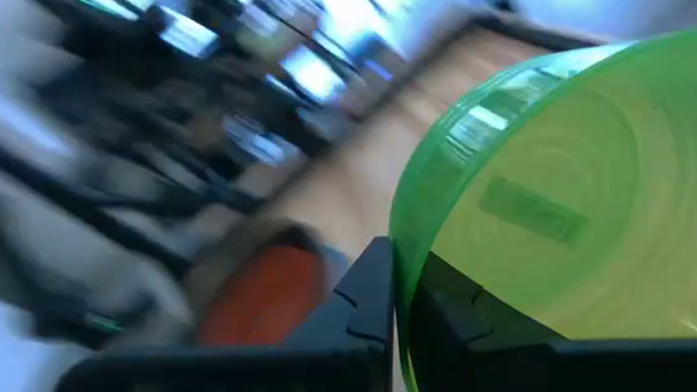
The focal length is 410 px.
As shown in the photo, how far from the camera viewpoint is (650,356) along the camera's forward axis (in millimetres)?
35

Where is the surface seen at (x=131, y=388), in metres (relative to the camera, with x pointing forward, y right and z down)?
(0.036, -0.018, 0.016)

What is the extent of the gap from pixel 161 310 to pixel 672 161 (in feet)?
2.64

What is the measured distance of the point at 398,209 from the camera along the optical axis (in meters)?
0.10

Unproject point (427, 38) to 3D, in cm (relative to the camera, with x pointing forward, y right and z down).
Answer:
(73.3, 14.5, -28.6)

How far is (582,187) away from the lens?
13.3cm

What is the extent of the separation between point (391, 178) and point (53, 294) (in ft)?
2.36

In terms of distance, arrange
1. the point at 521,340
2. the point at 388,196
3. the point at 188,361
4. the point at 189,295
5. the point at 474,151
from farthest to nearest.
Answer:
the point at 189,295, the point at 388,196, the point at 474,151, the point at 521,340, the point at 188,361

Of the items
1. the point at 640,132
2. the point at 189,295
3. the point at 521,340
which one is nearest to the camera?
the point at 521,340

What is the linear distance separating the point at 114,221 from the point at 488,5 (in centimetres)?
75.7

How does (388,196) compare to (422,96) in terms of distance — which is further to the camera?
(422,96)

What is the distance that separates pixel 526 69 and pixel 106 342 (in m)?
1.01

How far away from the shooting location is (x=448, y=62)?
67.1 centimetres

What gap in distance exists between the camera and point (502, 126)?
0.08m

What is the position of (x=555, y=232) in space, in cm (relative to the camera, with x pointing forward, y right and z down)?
(13.9, 7.1, 1.3)

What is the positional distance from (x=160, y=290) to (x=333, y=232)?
0.39 m

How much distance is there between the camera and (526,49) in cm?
55.2

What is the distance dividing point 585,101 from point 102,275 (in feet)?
3.22

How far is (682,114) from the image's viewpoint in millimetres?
116

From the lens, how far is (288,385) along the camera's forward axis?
3.6 centimetres

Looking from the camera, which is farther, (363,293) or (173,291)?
(173,291)

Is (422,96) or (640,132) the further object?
(422,96)

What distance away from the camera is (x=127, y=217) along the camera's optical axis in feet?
2.53
